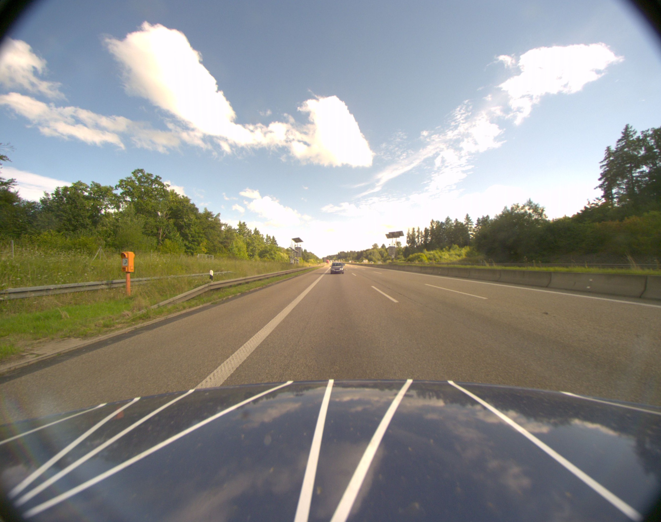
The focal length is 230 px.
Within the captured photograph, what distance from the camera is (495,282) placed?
50.3 ft

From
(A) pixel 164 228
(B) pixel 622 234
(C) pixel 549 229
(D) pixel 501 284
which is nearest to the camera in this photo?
(D) pixel 501 284

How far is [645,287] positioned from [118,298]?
62.6 feet

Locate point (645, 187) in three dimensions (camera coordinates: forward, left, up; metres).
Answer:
(57.29, -77.38, 18.86)

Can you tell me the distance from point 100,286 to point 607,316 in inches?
666

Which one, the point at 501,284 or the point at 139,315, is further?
the point at 501,284

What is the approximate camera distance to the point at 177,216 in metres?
67.4

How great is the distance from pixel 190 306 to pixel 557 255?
49.2 m

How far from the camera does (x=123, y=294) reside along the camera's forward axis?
30.1ft

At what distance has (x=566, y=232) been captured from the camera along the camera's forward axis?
36203mm

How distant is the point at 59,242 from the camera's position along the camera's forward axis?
16.8 metres

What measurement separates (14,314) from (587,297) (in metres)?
19.3

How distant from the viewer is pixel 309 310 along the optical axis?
8.31 m

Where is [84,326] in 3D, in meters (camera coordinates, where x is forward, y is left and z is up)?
(5.80, 6.19, -1.57)

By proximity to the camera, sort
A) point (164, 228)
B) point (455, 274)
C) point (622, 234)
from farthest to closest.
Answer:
point (164, 228)
point (622, 234)
point (455, 274)

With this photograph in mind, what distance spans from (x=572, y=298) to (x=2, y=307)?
745 inches

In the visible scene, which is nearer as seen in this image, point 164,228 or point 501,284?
point 501,284

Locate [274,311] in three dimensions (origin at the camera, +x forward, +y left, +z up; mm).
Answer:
(8270, 2047, -1695)

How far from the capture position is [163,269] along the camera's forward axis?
613 inches

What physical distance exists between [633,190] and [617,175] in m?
5.12

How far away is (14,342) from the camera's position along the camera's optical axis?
4.89m

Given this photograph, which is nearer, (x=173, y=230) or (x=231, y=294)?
(x=231, y=294)

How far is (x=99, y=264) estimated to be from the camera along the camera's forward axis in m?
12.7
